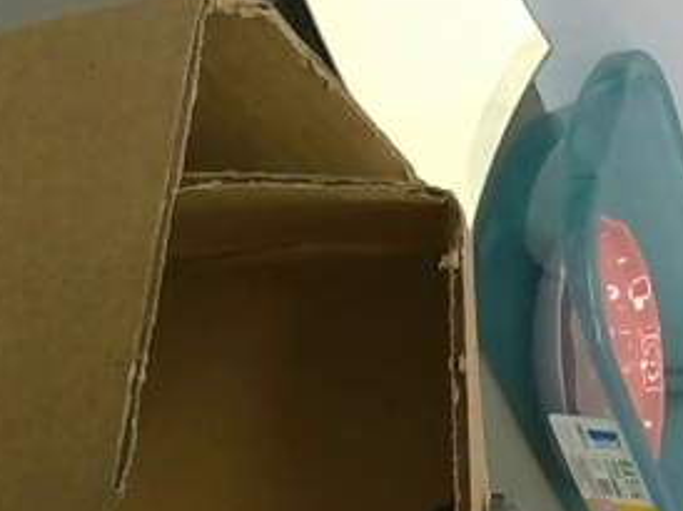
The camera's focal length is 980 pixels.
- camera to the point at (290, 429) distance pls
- ~0.169m.
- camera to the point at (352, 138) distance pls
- ~0.134m.
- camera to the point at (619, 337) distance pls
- ~0.680m.
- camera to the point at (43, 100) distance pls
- ~0.109m.
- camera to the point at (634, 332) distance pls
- ~0.695m.
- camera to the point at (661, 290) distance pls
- ~0.738m.
